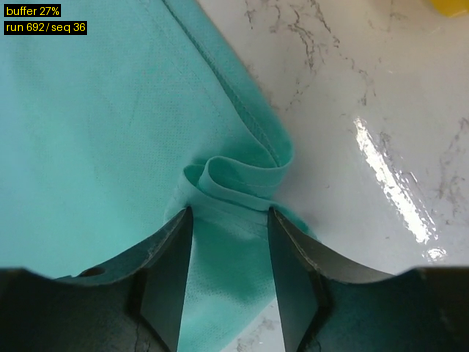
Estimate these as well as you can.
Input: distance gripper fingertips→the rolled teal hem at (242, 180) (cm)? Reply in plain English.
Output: Something like 2.0 centimeters.
